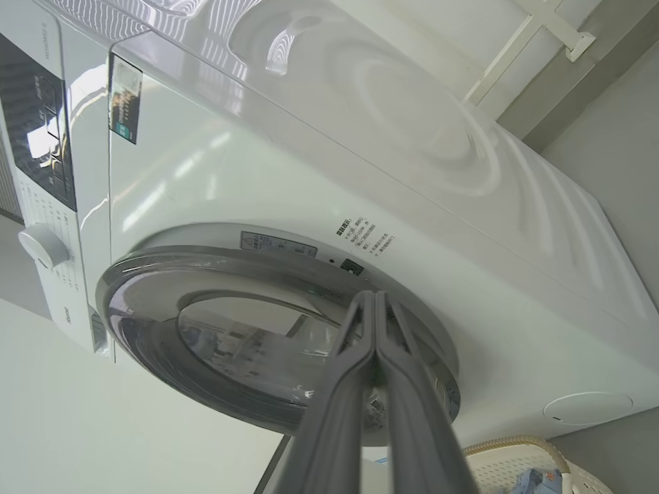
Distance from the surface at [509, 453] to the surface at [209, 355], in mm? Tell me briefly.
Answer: Close to 471 millimetres.
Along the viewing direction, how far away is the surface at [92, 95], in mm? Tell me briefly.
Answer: Roughly 264 millimetres from the viewpoint.
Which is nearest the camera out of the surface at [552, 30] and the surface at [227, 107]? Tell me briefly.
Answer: Should be the surface at [227, 107].
